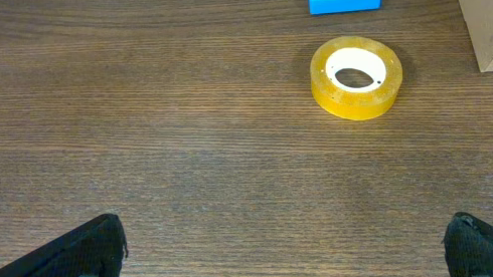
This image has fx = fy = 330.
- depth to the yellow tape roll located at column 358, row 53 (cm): 21.1
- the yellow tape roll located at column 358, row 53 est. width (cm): 5.5
